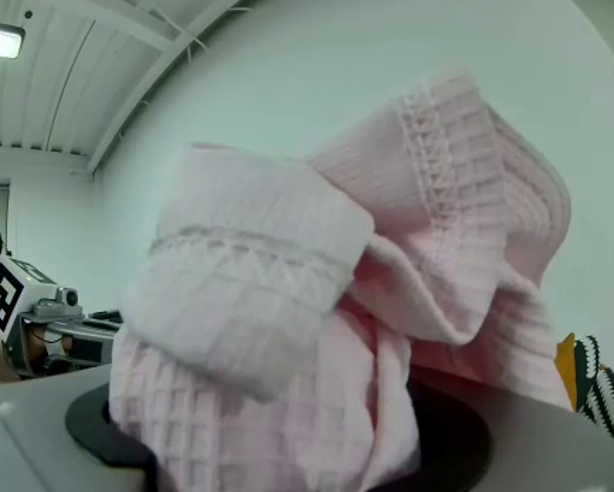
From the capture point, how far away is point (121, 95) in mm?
1187

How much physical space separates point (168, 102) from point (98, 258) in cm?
179.8

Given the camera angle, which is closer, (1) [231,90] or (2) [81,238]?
(1) [231,90]

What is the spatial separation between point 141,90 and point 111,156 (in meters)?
1.060

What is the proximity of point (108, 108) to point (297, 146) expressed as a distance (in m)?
1.892

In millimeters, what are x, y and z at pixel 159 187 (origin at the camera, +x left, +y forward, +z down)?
(1011, 1261, -427)

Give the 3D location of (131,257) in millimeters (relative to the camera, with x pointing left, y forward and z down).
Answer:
(1503, 1472, 77)

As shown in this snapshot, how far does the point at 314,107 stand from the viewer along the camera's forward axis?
2.682 ft

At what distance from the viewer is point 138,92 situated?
114.8cm

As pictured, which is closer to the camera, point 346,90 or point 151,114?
point 346,90

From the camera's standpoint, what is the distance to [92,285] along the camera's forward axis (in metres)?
1.559

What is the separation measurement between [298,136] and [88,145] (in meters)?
2.500

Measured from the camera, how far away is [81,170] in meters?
1.651

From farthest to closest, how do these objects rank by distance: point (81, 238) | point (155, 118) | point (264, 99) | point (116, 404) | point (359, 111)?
point (81, 238), point (155, 118), point (264, 99), point (359, 111), point (116, 404)

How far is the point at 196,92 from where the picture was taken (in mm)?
1097

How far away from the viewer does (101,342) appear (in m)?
0.131

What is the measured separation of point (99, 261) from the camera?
1685 mm
